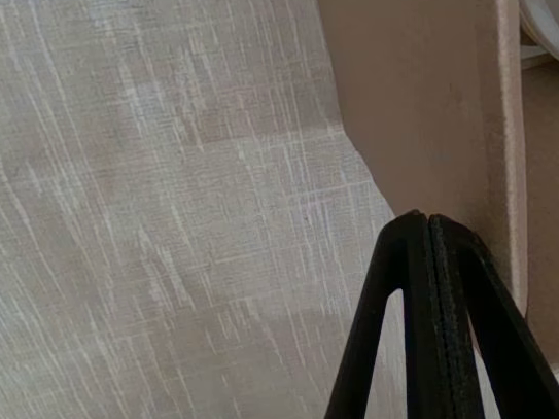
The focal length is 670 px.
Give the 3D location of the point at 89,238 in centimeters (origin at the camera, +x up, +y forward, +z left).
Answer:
(-1.0, 23.8, 6.4)

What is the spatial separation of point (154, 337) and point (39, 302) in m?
0.044

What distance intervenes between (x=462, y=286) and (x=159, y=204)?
0.487 ft

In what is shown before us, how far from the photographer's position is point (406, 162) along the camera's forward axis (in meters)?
0.154

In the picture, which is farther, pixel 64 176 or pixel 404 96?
pixel 64 176

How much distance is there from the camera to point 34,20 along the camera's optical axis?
0.201 m

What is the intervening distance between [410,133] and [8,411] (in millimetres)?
204

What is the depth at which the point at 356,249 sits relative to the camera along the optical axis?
0.864ft

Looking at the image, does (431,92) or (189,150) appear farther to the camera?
(189,150)

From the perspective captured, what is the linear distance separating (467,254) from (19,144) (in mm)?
158

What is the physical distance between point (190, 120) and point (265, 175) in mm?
32

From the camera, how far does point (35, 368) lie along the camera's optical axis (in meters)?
0.261

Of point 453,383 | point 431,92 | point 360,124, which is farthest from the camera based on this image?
point 360,124

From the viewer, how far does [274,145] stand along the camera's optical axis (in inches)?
9.18

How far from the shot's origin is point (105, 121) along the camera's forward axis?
219 mm

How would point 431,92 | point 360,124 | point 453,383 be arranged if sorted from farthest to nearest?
point 360,124 > point 431,92 > point 453,383

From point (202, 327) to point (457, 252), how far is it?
0.177m

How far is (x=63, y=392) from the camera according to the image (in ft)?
0.884

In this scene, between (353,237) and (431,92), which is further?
(353,237)

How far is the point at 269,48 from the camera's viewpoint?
215mm

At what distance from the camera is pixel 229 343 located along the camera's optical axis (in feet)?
0.905

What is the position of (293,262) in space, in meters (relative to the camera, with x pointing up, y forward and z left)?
(-0.021, 0.262, -0.006)

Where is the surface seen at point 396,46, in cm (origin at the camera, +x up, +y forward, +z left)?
(3.3, 13.8, -2.4)
